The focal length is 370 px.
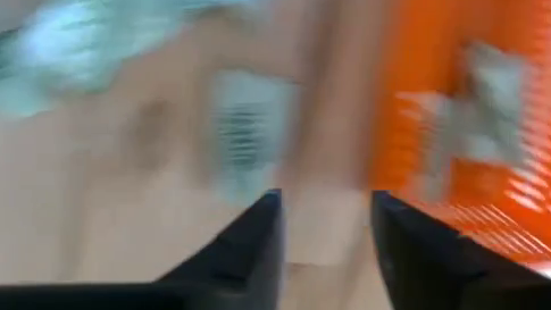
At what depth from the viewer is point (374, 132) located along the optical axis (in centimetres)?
19.5

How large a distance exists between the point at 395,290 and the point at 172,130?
126mm

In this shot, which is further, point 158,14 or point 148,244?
point 148,244

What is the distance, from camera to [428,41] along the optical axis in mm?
191

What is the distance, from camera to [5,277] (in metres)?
0.175

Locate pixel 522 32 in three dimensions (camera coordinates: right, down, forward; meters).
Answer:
(0.138, -0.069, 0.197)

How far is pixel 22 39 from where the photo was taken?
0.510 ft

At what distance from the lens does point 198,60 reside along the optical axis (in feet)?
0.566

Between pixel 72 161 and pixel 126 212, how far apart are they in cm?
3.3

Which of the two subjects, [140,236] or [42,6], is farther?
[140,236]

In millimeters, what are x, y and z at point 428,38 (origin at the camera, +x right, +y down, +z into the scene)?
(82, -63, 191)

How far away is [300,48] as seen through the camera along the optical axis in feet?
0.592

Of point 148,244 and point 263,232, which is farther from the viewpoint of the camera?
point 148,244

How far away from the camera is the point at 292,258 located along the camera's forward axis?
19.9cm

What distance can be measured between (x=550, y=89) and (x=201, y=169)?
18.8 centimetres

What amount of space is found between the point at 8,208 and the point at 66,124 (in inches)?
1.78

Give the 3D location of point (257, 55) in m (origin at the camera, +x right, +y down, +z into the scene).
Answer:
(-0.009, -0.048, 0.177)

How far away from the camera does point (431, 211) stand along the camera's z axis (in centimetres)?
19.9

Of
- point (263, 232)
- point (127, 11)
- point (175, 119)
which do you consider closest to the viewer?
point (263, 232)

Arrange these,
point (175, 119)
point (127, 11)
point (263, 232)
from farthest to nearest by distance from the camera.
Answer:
1. point (175, 119)
2. point (127, 11)
3. point (263, 232)

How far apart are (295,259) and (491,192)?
0.393ft

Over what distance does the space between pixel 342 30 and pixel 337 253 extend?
0.119m

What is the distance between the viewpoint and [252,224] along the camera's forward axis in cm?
8.3
